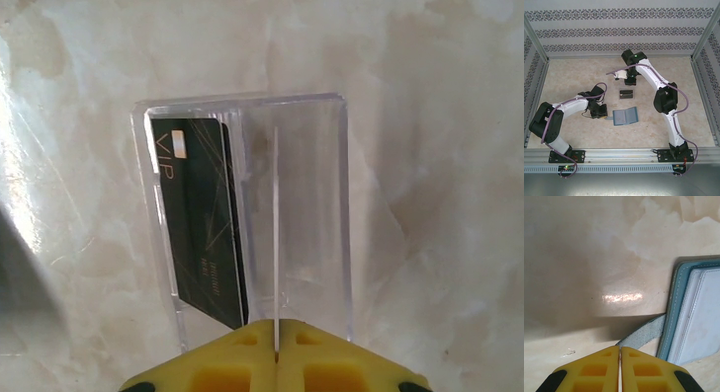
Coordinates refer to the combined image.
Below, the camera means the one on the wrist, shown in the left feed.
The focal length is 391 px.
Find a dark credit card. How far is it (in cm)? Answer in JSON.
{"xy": [205, 219], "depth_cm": 15.0}
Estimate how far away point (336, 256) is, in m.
0.201
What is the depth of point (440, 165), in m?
0.193
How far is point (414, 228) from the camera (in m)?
0.201
